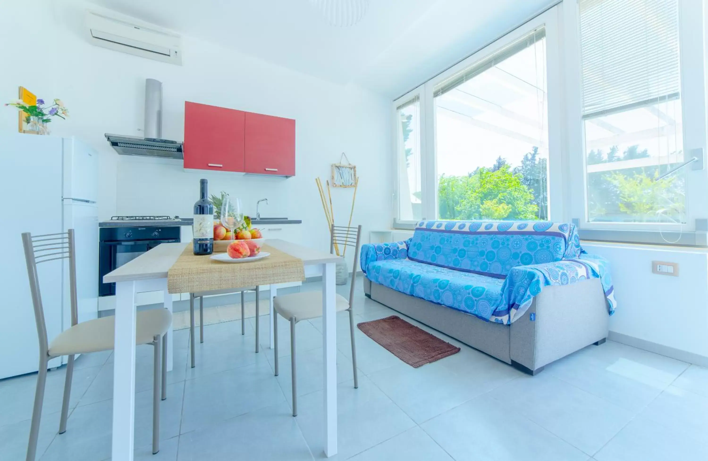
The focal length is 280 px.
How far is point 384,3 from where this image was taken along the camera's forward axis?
2613 millimetres

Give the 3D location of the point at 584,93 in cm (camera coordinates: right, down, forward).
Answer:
(195, -116, 237)

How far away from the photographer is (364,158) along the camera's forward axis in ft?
14.8

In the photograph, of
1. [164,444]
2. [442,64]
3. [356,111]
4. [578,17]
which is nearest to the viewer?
[164,444]

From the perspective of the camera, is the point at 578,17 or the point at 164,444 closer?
the point at 164,444

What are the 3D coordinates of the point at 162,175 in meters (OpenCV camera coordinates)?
(-2.14, -0.61, 3.13)

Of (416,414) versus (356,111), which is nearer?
(416,414)

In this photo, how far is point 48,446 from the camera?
1156 millimetres

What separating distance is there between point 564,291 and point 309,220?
304 centimetres

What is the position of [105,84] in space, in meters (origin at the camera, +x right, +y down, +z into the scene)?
(-2.55, -1.51, 2.87)

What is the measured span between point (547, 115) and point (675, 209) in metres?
1.24

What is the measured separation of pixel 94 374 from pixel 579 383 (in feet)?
9.41

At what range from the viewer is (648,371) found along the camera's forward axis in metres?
1.69

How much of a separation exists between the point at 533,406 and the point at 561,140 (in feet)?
7.42

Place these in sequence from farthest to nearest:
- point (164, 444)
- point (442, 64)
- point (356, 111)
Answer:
1. point (356, 111)
2. point (442, 64)
3. point (164, 444)

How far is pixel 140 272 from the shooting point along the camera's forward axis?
0.86 meters

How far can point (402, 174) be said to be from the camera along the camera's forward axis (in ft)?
15.1

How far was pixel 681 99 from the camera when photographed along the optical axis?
1.90m

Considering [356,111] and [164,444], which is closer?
[164,444]

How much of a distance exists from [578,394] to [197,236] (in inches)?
82.1

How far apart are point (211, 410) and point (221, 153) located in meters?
2.56

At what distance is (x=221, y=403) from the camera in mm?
1438

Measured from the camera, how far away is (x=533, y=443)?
1.17 m
